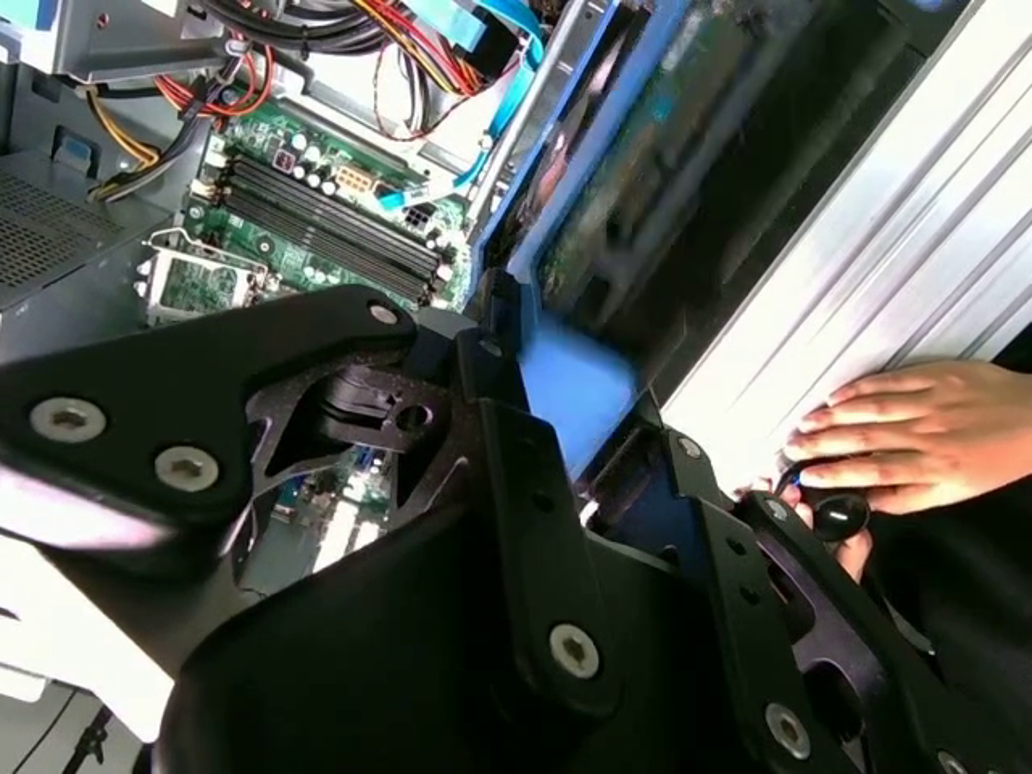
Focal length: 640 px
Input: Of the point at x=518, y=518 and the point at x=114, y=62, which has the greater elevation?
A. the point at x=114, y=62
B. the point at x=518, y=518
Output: B
